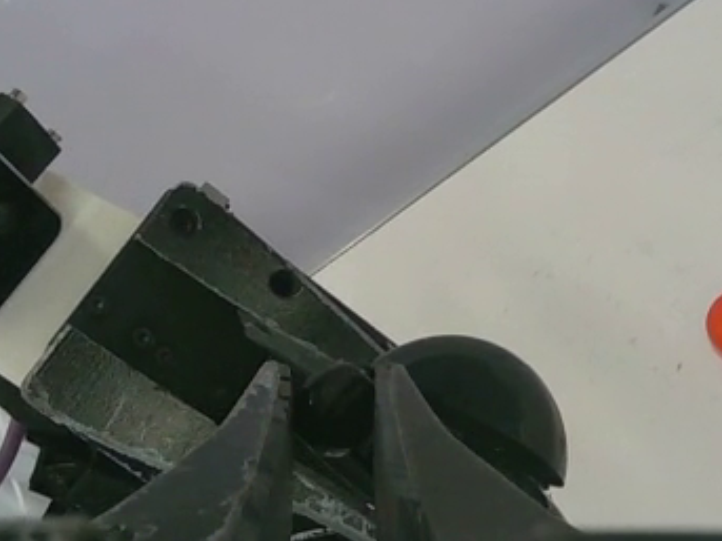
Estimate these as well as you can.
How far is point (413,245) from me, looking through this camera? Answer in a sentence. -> The estimated depth of point (413,245) from the camera is 0.671m.
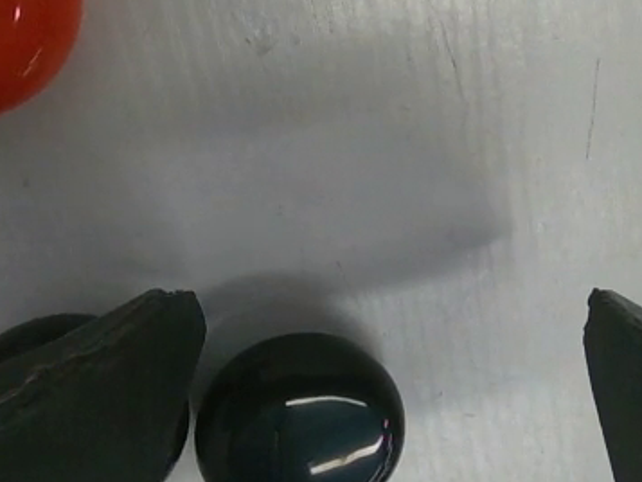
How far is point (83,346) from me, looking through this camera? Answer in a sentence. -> The estimated depth of point (83,346) from the camera is 0.110m.
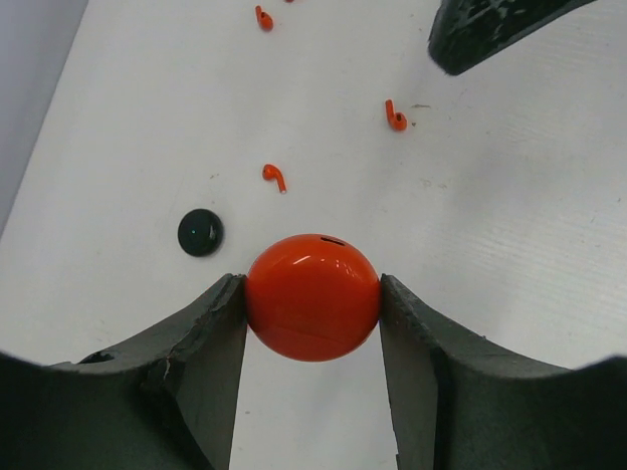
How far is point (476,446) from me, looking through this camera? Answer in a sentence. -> The estimated depth of point (476,446) from the camera is 0.062m.
